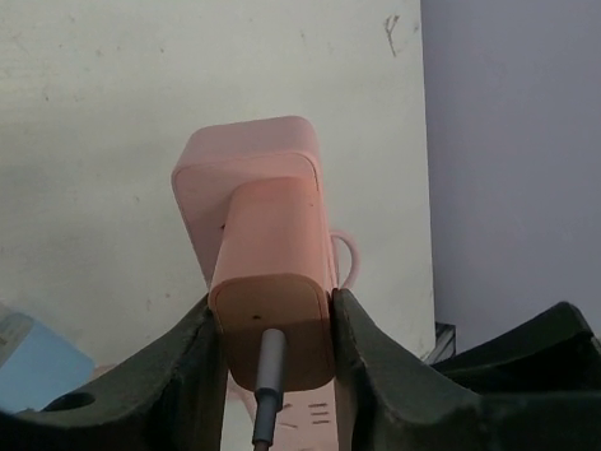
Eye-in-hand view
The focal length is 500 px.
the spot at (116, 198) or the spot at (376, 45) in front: The spot at (116, 198).
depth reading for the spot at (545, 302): 69.0 centimetres.
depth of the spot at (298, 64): 41.5 centimetres.
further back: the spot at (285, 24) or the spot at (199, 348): The spot at (285, 24).
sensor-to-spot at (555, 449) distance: 3.2 centimetres.
